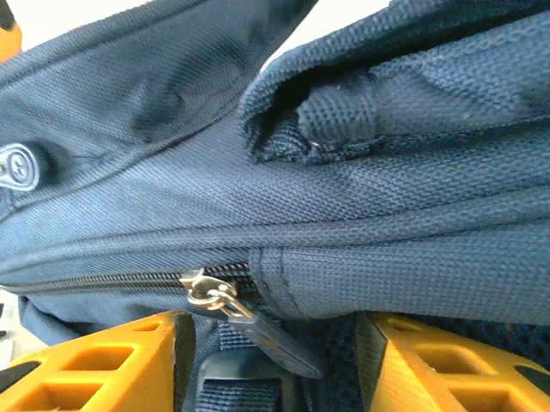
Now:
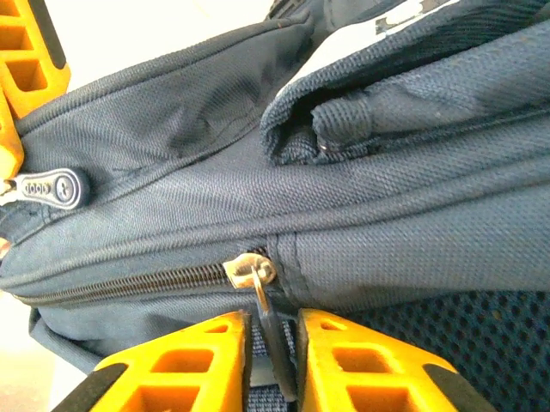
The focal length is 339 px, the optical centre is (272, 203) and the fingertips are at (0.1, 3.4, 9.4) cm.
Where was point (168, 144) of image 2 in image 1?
[132, 126]
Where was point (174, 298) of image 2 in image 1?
[155, 294]
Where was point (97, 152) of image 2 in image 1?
[51, 133]
